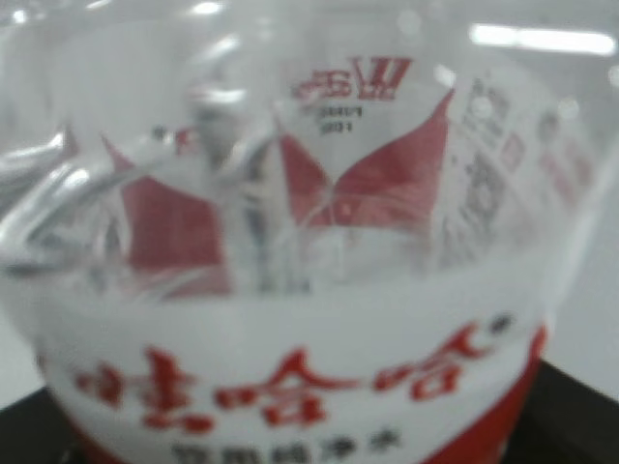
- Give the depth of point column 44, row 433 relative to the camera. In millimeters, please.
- 62 mm.
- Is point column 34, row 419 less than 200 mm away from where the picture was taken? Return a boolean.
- True
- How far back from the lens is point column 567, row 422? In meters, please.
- 0.063 m.
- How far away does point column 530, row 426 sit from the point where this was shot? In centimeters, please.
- 6.2 cm.
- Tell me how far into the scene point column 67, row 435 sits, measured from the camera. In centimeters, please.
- 6.1 cm.
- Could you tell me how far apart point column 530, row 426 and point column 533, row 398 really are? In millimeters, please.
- 7 mm.
